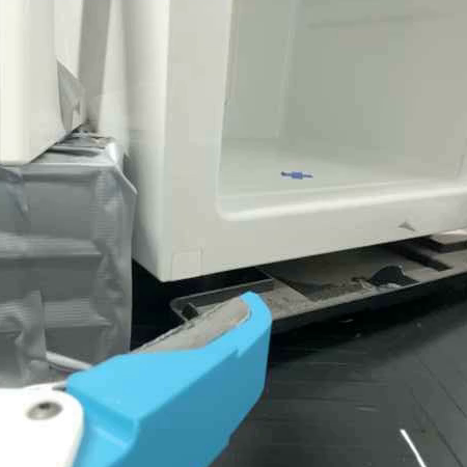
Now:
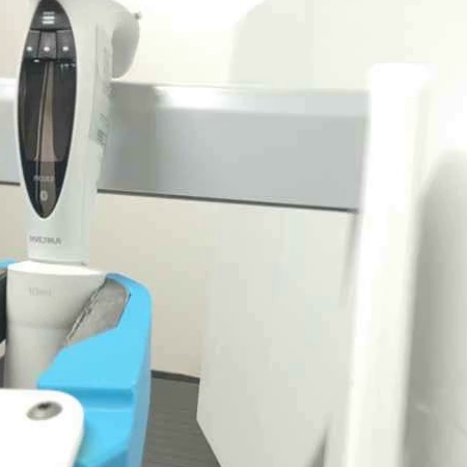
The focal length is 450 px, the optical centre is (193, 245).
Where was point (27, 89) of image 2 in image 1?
out of view
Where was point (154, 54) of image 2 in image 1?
out of view
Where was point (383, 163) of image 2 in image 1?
out of view
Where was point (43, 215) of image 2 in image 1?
out of view
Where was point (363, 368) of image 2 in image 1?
out of view
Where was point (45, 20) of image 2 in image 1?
out of view
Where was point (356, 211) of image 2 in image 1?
out of view
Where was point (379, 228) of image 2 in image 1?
out of view
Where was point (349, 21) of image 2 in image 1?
out of view
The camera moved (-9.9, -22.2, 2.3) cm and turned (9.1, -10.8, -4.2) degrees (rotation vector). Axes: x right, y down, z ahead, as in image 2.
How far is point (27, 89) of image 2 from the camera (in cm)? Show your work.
Same point in image 1: out of view, so can't triangulate
Depth ≈ 11.6 cm
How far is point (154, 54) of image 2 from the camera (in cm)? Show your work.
Same point in image 1: out of view, so can't triangulate
Depth ≈ 94.5 cm
